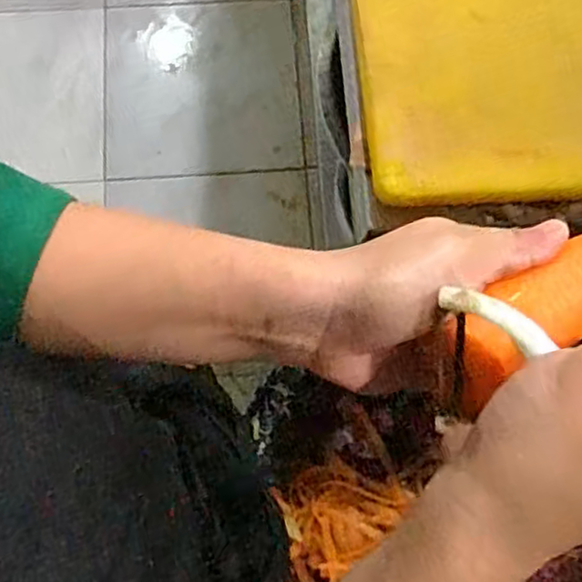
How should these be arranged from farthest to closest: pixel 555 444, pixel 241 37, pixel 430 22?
pixel 241 37 → pixel 430 22 → pixel 555 444

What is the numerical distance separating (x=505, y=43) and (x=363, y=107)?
0.376 feet

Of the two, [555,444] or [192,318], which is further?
[192,318]

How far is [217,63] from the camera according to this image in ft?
4.960

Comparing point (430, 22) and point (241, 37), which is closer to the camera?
point (430, 22)

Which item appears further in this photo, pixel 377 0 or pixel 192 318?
pixel 377 0

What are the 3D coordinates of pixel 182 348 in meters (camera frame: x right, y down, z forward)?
(-0.048, 0.024, 0.302)

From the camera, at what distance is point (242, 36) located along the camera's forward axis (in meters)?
1.503

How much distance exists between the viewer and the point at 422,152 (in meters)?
0.470

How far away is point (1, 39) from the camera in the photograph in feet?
4.862

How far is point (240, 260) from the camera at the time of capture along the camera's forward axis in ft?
0.945

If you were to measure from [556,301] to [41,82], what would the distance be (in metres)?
1.458

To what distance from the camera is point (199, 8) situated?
1.511 m

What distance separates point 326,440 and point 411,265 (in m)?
0.569

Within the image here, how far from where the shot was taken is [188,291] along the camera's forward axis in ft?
0.956

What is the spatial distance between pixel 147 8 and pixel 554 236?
143.8 centimetres

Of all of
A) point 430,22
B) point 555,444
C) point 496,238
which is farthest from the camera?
point 430,22

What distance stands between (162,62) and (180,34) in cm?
7.4

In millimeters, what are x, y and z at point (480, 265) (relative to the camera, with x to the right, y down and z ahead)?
(74, -11, 273)

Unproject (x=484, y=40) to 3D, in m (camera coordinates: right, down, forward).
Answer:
(0.139, -0.181, 0.492)

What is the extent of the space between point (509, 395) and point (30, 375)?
18.7 centimetres

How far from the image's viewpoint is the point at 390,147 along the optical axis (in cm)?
47.1

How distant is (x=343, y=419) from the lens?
0.810m
